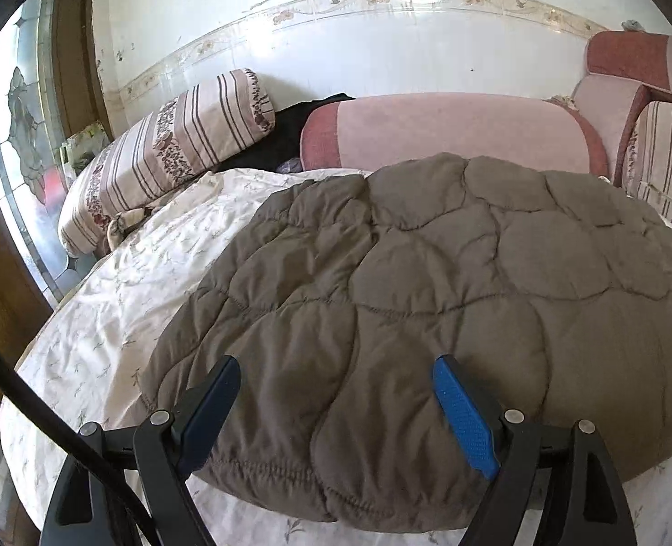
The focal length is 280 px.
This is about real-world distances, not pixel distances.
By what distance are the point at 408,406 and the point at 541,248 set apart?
0.13 m

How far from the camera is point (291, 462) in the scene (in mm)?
106

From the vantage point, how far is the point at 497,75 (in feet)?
2.00

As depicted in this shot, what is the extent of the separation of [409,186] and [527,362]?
17.8 cm

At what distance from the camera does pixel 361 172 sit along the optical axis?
1.872 ft

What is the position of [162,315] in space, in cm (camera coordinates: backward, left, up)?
(-30.5, 22.0, -5.2)

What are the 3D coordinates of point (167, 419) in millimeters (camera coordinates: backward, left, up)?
(-64, 51, -43)

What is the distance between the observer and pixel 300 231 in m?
0.23

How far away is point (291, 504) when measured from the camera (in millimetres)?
98

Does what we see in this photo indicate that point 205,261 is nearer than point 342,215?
No

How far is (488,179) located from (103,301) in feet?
1.89

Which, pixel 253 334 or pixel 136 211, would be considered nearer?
pixel 253 334

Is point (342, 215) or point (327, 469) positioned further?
point (342, 215)

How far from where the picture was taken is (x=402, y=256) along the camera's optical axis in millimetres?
166

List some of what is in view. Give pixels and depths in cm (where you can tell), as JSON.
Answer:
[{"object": "pink bolster", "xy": [445, 133], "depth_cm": 51.5}, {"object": "cable", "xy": [57, 420]}, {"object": "dark garment", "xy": [290, 128], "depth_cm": 66.7}, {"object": "grey-brown quilted jacket", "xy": [431, 297], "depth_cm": 13.8}, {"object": "white tiled wall", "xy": [385, 55], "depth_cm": 65.3}, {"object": "white flowered bedsheet", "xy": [125, 288], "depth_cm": 38.3}]

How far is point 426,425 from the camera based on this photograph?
3.92 inches

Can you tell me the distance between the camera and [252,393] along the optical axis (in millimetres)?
131

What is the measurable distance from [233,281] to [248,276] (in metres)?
0.01
